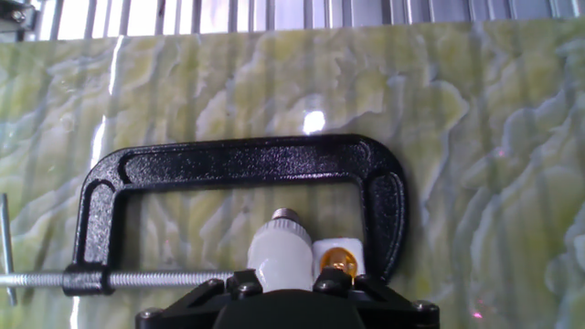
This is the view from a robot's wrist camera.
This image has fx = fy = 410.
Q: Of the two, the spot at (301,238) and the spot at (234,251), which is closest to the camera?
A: spot at (301,238)
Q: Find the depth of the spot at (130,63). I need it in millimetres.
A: 433
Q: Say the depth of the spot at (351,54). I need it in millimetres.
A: 413
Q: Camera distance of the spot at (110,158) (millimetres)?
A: 391
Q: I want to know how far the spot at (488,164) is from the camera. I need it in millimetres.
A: 370
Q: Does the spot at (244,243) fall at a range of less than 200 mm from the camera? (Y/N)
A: N
